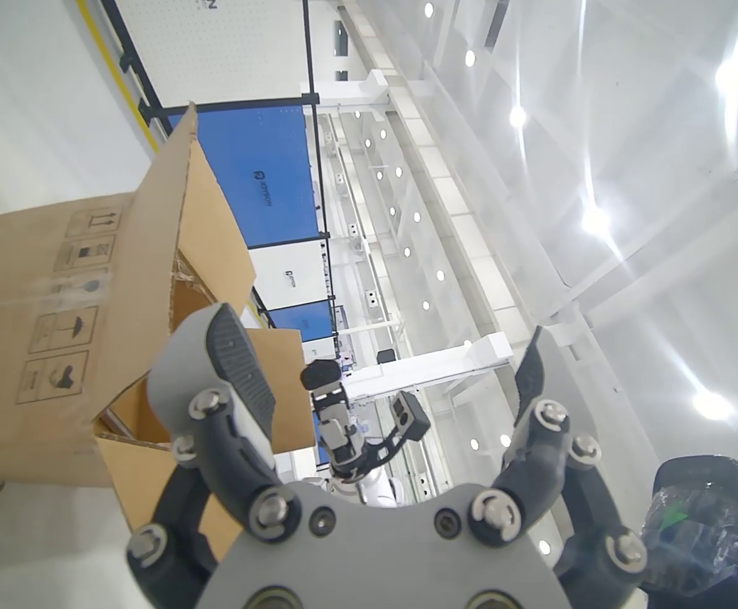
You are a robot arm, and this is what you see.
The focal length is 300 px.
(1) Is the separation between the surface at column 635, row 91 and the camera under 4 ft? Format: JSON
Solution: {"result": false}
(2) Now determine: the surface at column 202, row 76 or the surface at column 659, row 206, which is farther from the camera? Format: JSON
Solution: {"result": "surface at column 659, row 206"}
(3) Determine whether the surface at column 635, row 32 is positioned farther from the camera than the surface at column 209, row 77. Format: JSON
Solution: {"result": true}
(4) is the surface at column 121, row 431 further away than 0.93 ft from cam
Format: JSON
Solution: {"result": true}
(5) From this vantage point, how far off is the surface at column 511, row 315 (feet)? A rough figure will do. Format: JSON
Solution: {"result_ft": 16}
